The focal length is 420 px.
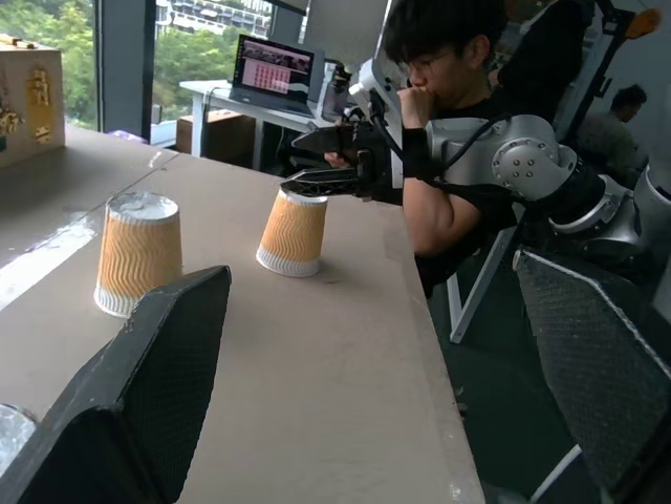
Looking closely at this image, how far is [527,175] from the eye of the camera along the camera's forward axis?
35.8 centimetres

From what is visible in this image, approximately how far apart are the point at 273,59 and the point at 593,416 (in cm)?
161.5

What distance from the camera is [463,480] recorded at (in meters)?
0.275

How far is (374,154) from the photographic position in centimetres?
38.3

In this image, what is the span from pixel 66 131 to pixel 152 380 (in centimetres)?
74.3

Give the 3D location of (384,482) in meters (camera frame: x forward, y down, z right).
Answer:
(0.258, 0.144, 0.030)

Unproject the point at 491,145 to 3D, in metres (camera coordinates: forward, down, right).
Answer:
(0.356, -0.092, 0.133)

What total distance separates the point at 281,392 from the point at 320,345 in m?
0.065

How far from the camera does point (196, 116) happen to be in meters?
1.434

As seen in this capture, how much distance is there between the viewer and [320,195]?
419mm

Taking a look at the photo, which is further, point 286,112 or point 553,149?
point 286,112

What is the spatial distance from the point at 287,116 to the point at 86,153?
0.867 metres

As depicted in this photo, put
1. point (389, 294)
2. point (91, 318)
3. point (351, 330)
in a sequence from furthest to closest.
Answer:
point (389, 294) > point (351, 330) > point (91, 318)

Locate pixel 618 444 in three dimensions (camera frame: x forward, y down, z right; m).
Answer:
(0.067, 0.031, 0.046)

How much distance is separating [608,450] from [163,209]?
322 millimetres

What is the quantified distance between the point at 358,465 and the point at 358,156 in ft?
0.869

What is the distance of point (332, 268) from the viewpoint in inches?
19.05

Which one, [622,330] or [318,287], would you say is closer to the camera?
[622,330]

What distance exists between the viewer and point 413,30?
2.513ft

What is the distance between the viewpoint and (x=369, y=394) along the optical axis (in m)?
0.323

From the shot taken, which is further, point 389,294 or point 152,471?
point 389,294

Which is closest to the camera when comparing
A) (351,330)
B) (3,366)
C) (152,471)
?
(152,471)

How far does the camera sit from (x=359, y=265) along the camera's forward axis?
0.507m
